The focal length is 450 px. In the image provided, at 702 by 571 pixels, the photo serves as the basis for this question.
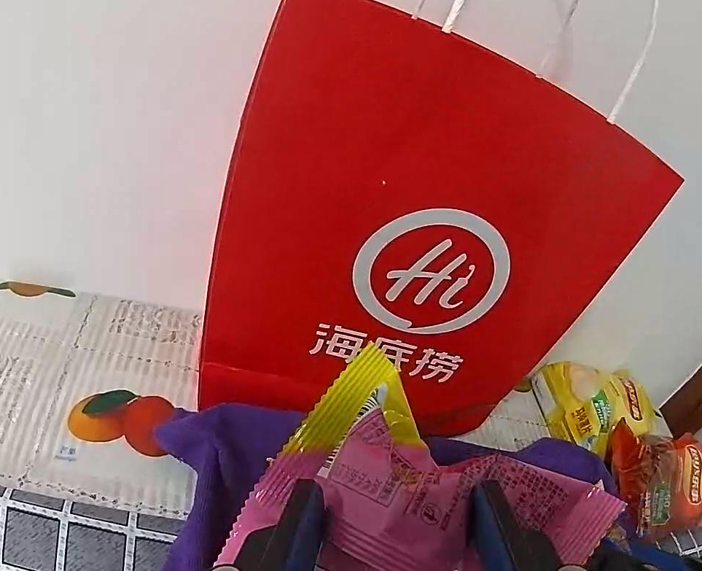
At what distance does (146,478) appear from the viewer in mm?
242

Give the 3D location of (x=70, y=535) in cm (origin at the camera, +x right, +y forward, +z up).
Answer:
(-16.7, 18.9, -13.0)

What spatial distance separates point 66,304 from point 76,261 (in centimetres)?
3.7

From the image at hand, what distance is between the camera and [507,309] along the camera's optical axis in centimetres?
25.1

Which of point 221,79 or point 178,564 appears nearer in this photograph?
point 178,564

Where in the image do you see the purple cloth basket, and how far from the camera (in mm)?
[200, 455], 236 mm

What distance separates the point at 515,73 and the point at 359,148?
0.074 meters

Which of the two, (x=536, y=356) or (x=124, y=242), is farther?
(x=124, y=242)

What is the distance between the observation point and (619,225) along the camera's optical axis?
21.7cm

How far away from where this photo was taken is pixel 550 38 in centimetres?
26.4

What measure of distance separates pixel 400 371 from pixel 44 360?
0.873ft

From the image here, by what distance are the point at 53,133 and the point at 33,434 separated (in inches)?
8.32

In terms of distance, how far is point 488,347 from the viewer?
0.890 feet

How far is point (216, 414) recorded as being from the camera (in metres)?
0.256

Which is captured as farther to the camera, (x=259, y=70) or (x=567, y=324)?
(x=567, y=324)

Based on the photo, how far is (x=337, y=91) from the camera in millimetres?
171

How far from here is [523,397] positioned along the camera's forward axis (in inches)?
17.04

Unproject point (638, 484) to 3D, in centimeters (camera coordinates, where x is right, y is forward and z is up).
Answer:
(26.0, 31.3, -17.0)
